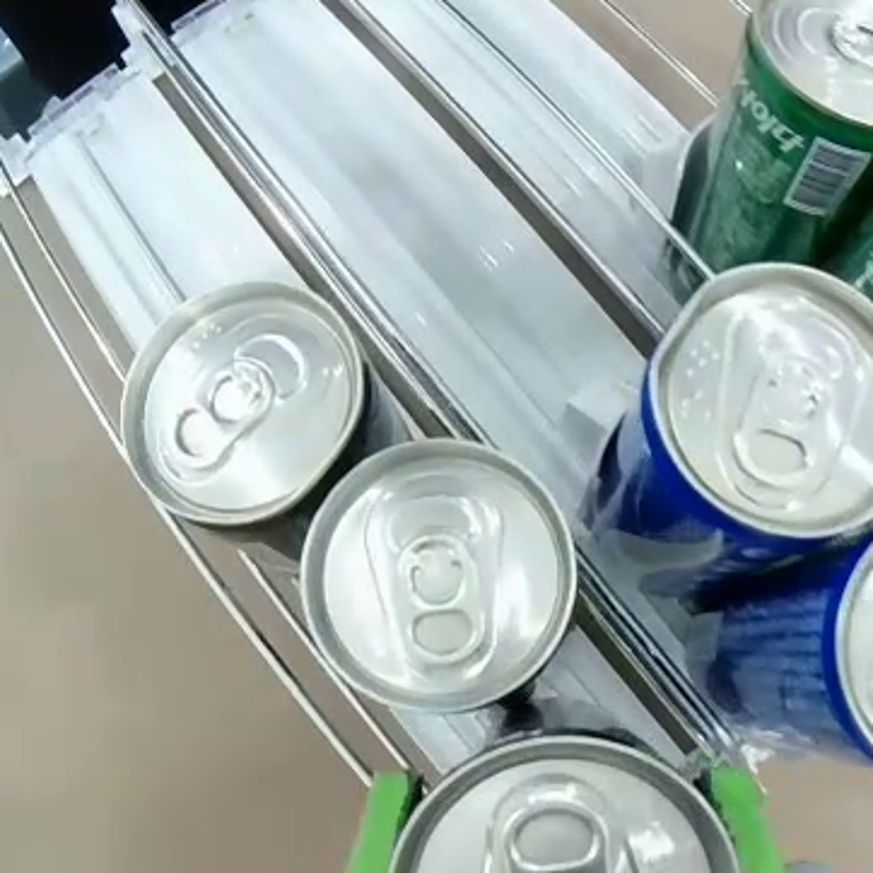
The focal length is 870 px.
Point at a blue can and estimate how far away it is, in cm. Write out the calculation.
Pixel: (768, 440)
Opposite edges: (648, 370), (869, 521)
Apparent size = √((869 − 648)² + (521 − 370)²) = 268 px
Physical size ≈ 4.8 cm
Depth = focal length × physical size / apparent size = 870 × 4.8 / 268 = 15.6 cm
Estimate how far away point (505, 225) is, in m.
0.298
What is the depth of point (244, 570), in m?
0.282
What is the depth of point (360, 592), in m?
0.160
